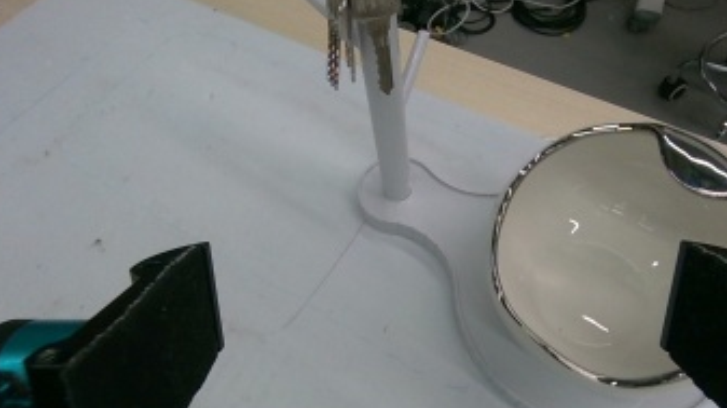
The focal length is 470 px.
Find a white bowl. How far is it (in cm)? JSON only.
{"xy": [631, 188], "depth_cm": 25.2}
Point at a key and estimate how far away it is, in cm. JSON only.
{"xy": [376, 5], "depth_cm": 18.8}
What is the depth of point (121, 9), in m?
0.488
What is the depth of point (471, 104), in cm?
40.4
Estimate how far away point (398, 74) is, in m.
0.233
